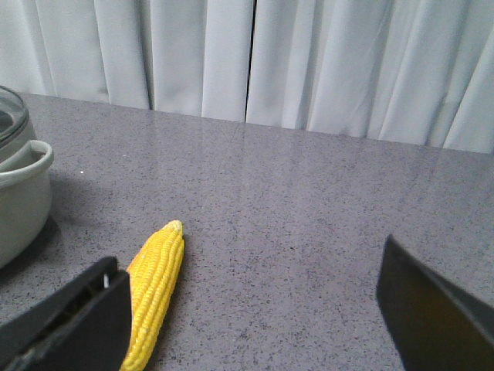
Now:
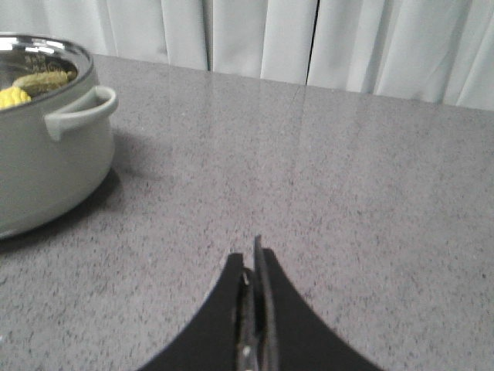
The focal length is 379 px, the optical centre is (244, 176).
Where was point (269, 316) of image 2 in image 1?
on the gripper
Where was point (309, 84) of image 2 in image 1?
[248, 122]
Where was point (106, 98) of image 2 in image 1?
[43, 151]
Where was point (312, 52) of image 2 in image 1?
[249, 91]
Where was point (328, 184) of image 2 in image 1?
[264, 221]
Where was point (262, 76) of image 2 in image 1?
[202, 115]
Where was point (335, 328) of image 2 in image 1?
[268, 367]
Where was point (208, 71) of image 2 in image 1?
[150, 110]
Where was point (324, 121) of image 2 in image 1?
[261, 158]
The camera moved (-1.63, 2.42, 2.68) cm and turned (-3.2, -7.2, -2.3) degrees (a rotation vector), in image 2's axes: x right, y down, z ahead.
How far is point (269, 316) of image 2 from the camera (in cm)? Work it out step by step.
Same point in image 1: it moves with the camera, so can't triangulate
Depth: about 7.9 cm
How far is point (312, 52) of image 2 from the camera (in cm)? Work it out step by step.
Same point in image 1: (249, 91)
Lens distortion: small
Without the rotation = (249, 91) rotated by (3.2, 7.2, 2.3) degrees = (301, 69)
Disparity in y = 69 - 52 = 17 px
Pixels from centre = 69 - 176 = -107 px
Depth = (focal length * move down - pixels from centre * move ahead) / disparity = (379 * 2.42 - (-107) * 2.68) / 17 = (917.18 - (-286.76)) / 17 = 1203.94 / 17 = 70.8 cm
